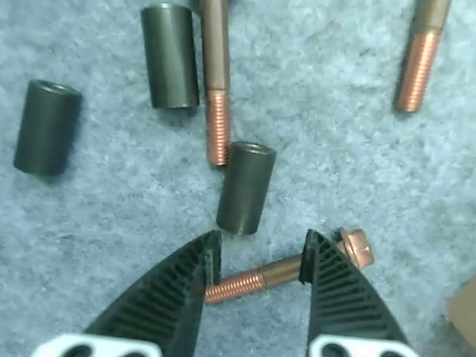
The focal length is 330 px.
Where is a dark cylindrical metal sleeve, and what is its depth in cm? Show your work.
Pixel: (245, 187)
Endpoints: (235, 233), (255, 143)
Size in the image = √((255 − 235)² + (233 − 143)²) = 92 px
Real size ≈ 3.6 cm
Depth = focal length × real size ÷ size in the image = 330 × 3.6 ÷ 92 = 12.9 cm
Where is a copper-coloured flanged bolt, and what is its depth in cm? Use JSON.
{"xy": [275, 272], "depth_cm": 14.2}
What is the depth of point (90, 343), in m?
0.065
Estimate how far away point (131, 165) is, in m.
0.141
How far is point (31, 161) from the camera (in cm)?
12.7
